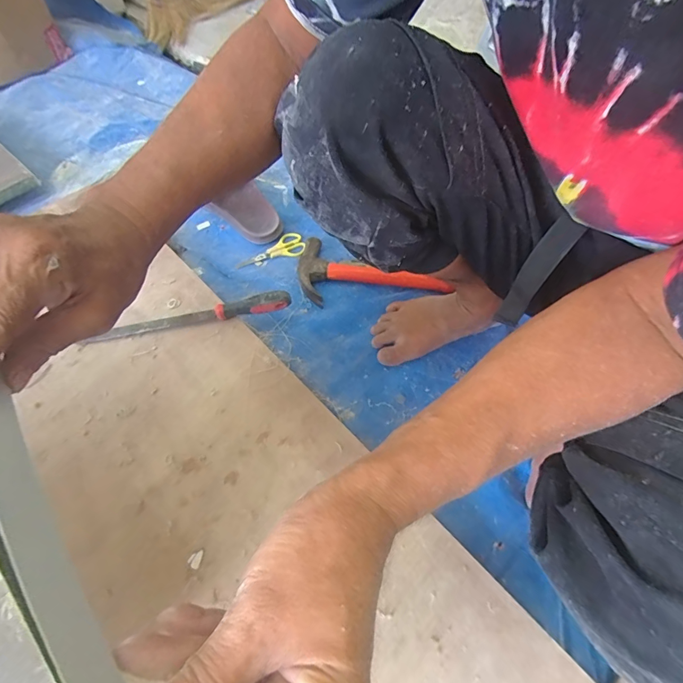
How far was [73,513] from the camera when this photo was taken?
1.444 feet

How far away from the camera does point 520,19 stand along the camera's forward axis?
239mm

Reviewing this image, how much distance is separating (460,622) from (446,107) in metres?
0.47

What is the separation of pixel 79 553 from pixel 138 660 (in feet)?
1.09

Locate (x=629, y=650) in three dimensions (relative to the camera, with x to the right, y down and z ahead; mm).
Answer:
(132, 142, 181)

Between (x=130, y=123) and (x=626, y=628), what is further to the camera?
(x=130, y=123)

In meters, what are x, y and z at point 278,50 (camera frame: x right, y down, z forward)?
(-0.049, -0.226, 0.306)

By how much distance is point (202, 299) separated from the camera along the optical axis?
0.59 m

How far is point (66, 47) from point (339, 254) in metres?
0.97

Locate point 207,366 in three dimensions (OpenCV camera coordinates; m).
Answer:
(-0.184, 0.034, 0.538)

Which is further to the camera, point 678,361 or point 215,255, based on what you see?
point 215,255

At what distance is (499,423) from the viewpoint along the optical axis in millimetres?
211

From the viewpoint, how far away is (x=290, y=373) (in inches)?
20.92

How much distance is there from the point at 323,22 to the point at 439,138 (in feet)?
0.41

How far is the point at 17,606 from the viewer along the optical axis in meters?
0.15

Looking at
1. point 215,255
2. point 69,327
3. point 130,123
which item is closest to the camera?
point 69,327

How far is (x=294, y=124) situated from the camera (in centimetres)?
27.7

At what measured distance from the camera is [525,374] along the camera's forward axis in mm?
227

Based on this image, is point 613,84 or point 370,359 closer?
point 613,84

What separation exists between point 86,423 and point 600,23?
60.2 cm

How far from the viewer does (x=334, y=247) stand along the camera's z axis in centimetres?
68.9

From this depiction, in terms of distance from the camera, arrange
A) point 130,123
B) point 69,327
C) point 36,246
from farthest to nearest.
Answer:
point 130,123
point 69,327
point 36,246

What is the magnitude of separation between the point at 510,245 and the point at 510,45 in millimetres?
145
